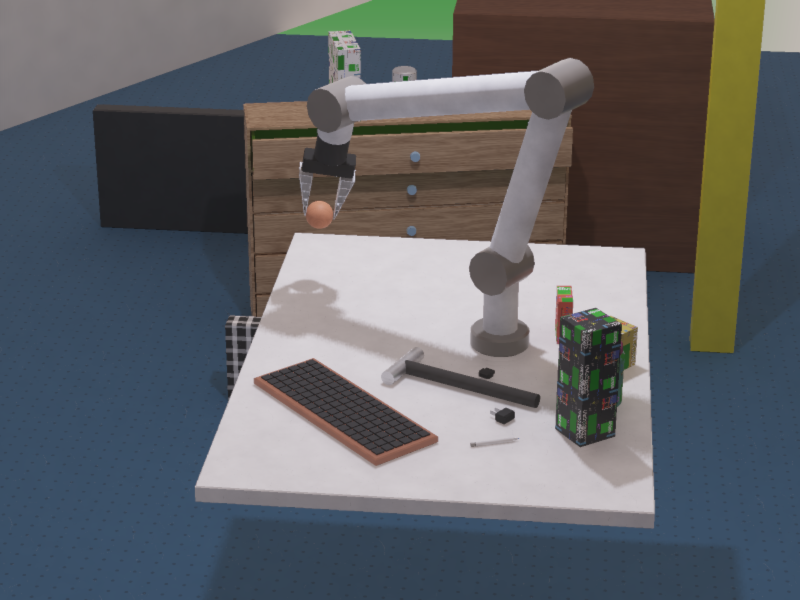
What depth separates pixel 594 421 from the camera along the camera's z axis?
3063mm

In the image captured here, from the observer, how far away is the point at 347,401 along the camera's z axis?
317.5cm

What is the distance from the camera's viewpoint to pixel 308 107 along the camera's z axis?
3376 millimetres

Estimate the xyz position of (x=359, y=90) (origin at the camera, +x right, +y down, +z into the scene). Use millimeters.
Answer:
(-73, -376, 3332)

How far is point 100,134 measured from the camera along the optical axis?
5755 mm

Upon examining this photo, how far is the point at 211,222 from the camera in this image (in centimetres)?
584.4

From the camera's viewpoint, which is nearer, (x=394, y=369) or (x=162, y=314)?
(x=394, y=369)

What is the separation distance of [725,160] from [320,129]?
1800 mm

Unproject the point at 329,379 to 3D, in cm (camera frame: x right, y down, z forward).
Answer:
(-12.3, 13.9, 324.7)

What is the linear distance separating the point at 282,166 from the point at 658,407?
1.177 meters

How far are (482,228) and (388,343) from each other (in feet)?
5.832

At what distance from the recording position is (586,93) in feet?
10.263

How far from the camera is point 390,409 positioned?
3.150 meters

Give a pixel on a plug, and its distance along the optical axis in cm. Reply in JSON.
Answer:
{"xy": [503, 415], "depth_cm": 313.2}

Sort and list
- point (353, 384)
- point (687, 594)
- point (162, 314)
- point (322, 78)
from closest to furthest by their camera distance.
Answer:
1. point (353, 384)
2. point (687, 594)
3. point (162, 314)
4. point (322, 78)

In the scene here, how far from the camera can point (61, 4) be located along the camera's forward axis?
6.758 m

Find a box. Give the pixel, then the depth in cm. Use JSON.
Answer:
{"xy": [588, 376], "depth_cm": 301.7}

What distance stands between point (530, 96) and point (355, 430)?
0.632m

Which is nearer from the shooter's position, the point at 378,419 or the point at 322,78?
the point at 378,419
